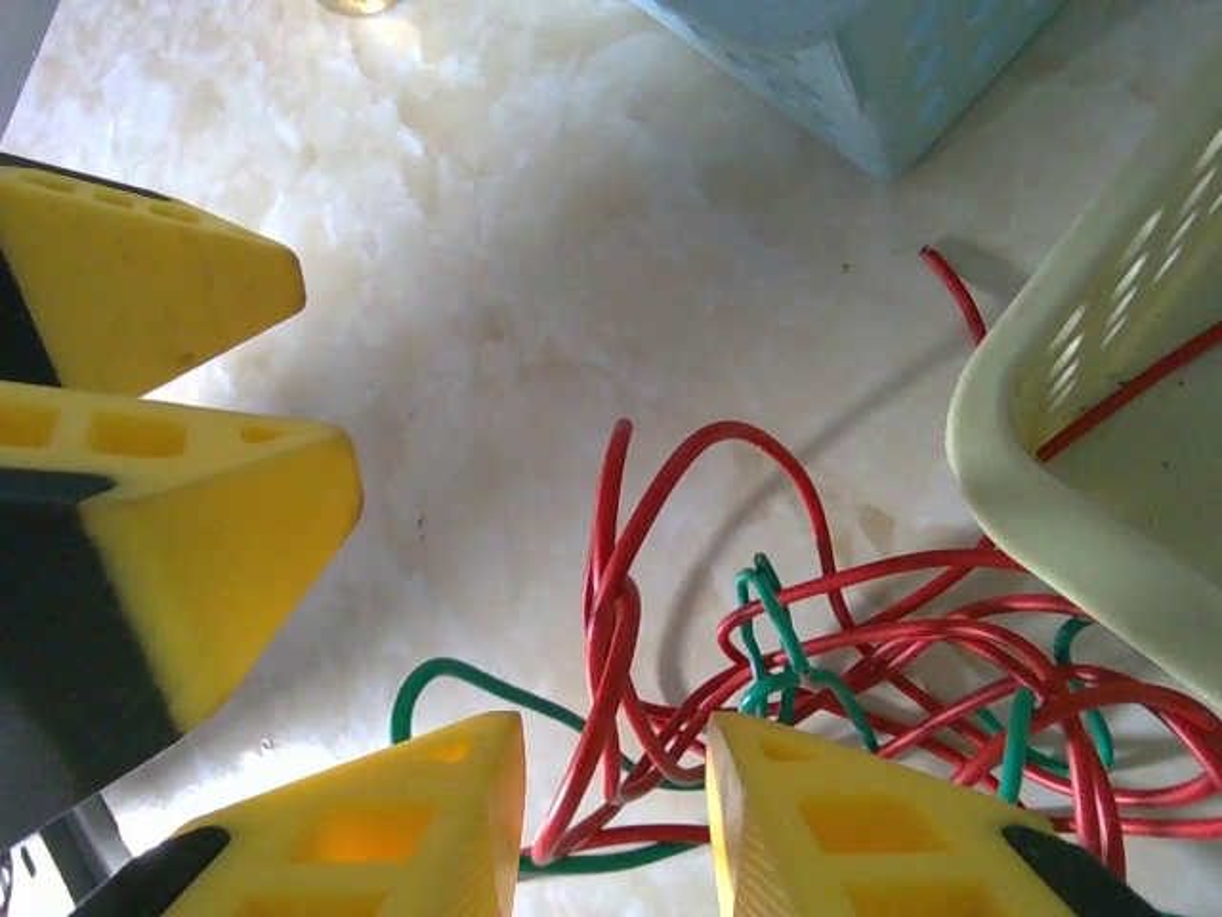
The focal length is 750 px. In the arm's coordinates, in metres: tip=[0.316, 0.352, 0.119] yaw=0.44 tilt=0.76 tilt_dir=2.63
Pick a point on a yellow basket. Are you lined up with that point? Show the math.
Yellow basket: pixel (1114, 524)
Where the gripper would land if lowered straight down: (796, 673)
Error right in the image ≈ 0.056 m
Error up in the image ≈ 0.028 m
Image right, in the arm's axes = (cos(yaw), sin(yaw)) = (cos(0.44), sin(0.44)) = (0.905, 0.426)
Image up, in the arm's axes = (-sin(yaw), cos(yaw)) = (-0.426, 0.905)
Move = error right × image right + error up × image up = 0.056 × (0.905, 0.426) + 0.028 × (-0.426, 0.905) = (0.039, 0.049) m
New position = tip + move = (0.316, 0.352) + (0.039, 0.049) = (0.355, 0.401) m
Length of the move = √(0.039² + 0.049²) = 0.063 m
Lined up (within 0.02 m)? 0.063 ≥ 0.02, so no
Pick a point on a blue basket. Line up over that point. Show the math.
Blue basket: pixel (875, 75)
Where the gripper would land if lowered straight down: (796, 673)
Error right in the image ≈ 0.029 m
Error up in the image ≈ 0.111 m
Image right, in the arm's axes = (cos(yaw), sin(yaw)) = (cos(0.44), sin(0.44)) = (0.905, 0.426)
Image up, in the arm's axes = (-sin(yaw), cos(yaw)) = (-0.426, 0.905)
Move = error right × image right + error up × image up = 0.029 × (0.905, 0.426) + 0.111 × (-0.426, 0.905) = (-0.021, 0.113) m
New position = tip + move = (0.316, 0.352) + (-0.021, 0.113) = (0.295, 0.465) m
Length of the move = √((-0.021)² + 0.113²) = 0.115 m
Lined up before moving (within 0.02 m)? 0.115 ≥ 0.02, so no
